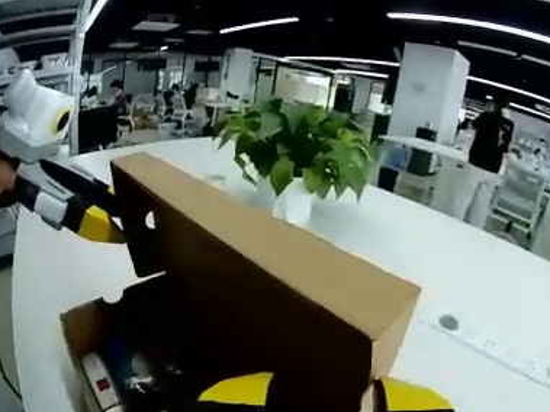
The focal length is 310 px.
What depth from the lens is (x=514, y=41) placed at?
3212mm

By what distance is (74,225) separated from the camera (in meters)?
0.211

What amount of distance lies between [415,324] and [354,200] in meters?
0.595

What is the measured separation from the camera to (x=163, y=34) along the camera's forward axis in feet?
18.327

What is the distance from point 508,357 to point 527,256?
552mm

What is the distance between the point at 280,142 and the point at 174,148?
3.424 ft

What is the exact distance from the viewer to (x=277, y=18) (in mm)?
4860

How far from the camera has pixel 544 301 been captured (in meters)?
0.481

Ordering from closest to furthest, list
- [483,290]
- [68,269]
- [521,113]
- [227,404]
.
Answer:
[227,404]
[68,269]
[483,290]
[521,113]

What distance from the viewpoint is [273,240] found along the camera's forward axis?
0.492 ft

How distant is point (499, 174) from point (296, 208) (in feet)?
8.474

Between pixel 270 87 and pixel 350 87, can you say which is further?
pixel 270 87

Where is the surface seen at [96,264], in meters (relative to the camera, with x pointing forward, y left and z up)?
(0.513, 0.348, -0.102)

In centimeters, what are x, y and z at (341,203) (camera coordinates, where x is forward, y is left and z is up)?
(93.9, -20.6, 0.7)

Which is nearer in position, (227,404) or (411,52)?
(227,404)

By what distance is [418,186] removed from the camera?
4.044 m

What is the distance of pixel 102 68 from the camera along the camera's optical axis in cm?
524.7

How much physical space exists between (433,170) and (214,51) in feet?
17.336

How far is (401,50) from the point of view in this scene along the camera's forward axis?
5149mm

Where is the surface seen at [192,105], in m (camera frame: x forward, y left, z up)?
(5.805, 1.700, 2.023)

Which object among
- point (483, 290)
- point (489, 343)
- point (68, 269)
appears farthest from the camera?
point (483, 290)

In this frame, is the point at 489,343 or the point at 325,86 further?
the point at 325,86

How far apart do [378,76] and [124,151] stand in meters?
5.528
